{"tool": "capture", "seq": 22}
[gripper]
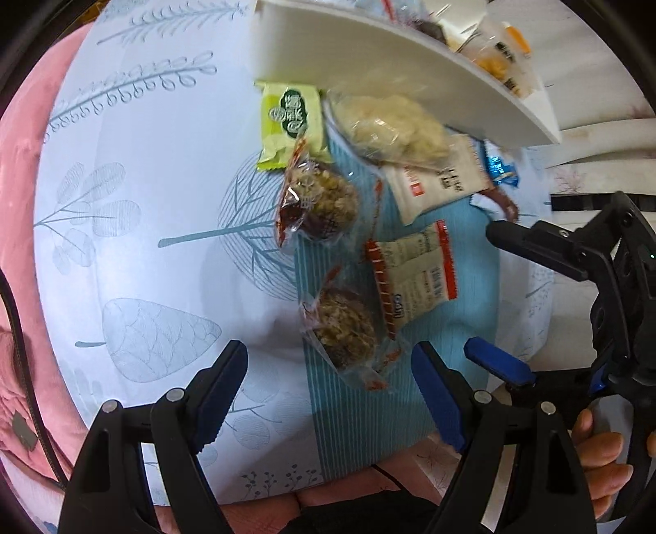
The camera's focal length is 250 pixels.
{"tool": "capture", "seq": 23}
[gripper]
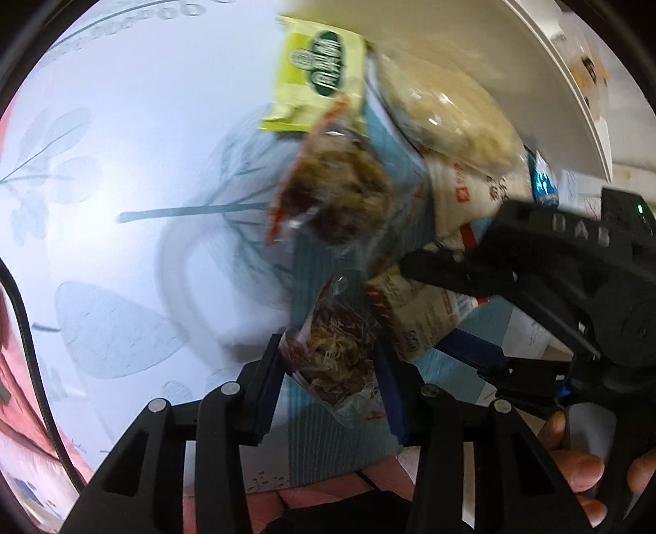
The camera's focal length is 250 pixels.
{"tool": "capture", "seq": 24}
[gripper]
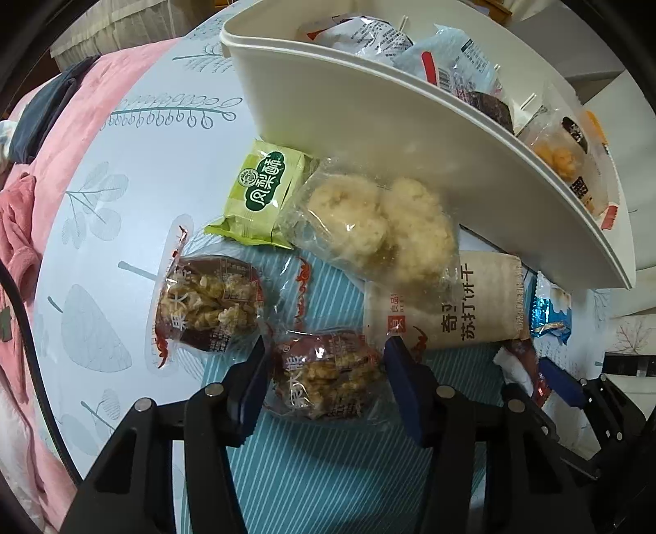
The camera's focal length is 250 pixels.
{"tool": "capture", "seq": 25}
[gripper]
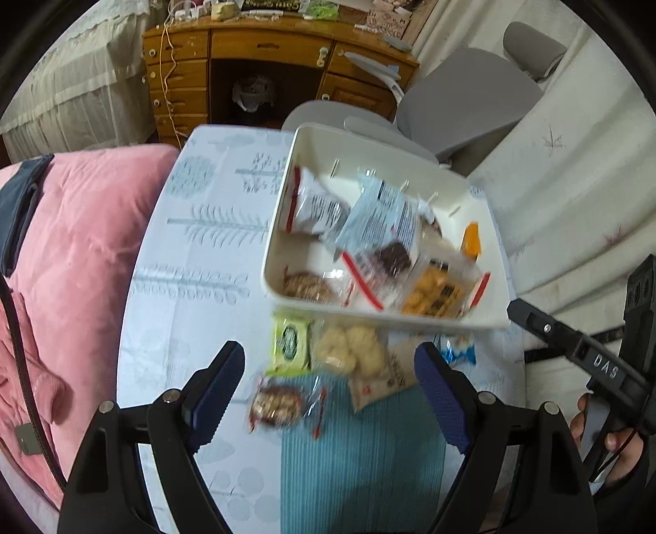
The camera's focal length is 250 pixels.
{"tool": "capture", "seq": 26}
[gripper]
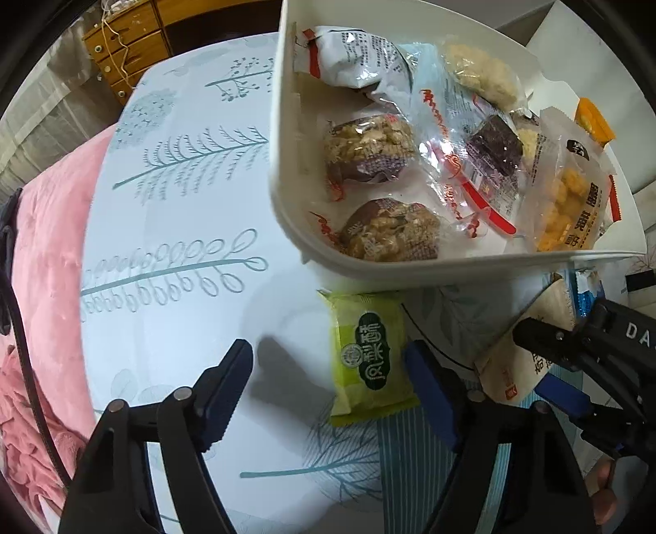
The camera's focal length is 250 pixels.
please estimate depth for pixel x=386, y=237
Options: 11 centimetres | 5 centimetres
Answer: 11 centimetres
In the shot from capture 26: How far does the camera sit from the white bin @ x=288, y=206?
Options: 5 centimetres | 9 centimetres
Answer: 5 centimetres
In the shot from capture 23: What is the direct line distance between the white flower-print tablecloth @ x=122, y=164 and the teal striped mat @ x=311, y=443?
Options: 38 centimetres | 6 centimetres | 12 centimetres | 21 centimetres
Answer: 21 centimetres
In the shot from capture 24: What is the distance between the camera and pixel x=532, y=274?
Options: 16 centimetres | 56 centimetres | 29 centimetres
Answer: 16 centimetres
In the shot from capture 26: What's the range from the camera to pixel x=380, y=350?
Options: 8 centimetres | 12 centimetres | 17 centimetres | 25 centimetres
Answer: 12 centimetres
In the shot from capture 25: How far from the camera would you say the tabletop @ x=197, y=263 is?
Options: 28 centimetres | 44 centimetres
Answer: 28 centimetres
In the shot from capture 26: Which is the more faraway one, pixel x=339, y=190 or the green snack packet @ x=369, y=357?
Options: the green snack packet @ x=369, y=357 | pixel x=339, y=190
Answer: pixel x=339, y=190
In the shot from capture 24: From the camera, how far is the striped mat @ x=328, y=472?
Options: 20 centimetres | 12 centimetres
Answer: 12 centimetres
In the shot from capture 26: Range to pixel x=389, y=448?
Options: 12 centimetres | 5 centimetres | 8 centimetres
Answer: 12 centimetres
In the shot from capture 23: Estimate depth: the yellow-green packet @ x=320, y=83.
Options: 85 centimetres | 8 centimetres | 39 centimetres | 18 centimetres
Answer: 8 centimetres
